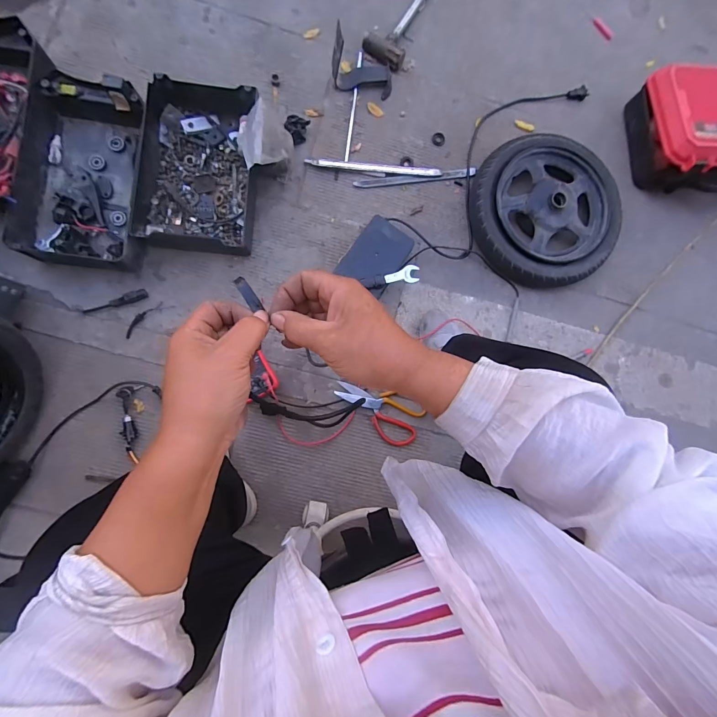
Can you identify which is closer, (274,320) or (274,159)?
(274,320)

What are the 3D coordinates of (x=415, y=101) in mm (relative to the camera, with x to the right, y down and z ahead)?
(137, -614, 865)

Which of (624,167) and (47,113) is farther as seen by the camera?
(624,167)

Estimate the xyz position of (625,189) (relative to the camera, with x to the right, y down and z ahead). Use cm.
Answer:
(63.8, -40.2, 86.3)

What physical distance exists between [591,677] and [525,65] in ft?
3.935

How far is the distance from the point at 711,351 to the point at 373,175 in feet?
3.091

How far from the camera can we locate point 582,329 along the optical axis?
2.824ft

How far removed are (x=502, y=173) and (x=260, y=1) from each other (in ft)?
2.284

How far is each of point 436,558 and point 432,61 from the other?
107.6cm

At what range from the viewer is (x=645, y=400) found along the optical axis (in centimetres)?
86.9

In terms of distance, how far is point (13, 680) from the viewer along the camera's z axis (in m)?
0.206

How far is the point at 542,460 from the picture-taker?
0.876 feet

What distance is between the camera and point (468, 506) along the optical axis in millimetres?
321

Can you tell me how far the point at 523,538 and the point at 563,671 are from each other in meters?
0.090

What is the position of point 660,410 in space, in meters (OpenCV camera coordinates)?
(0.731, 0.127, 0.877)

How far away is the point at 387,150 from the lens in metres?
0.844

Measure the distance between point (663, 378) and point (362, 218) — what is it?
0.819 metres

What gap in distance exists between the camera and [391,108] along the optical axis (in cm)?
85.4

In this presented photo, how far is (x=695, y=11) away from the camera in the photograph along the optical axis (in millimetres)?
981

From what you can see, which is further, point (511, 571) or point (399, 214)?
point (399, 214)

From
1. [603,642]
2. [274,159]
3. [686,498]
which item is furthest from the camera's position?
[274,159]

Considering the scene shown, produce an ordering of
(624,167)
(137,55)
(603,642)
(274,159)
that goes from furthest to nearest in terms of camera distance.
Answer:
(624,167)
(137,55)
(274,159)
(603,642)

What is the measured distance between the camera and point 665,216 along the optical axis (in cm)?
88.5
